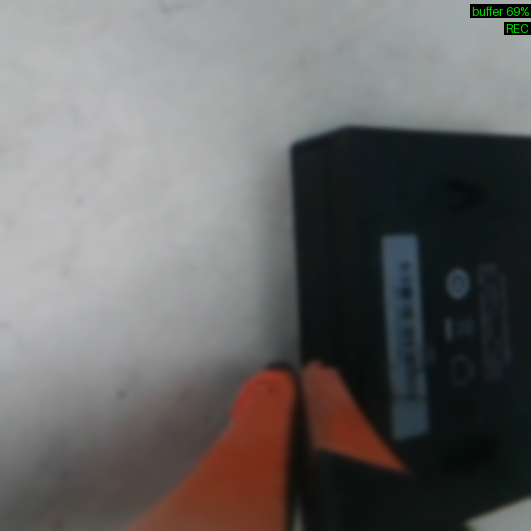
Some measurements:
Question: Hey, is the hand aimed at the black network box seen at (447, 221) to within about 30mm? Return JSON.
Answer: {"answer": false}

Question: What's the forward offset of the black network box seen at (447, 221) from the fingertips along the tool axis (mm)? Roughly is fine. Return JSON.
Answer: {"answer_mm": 21}

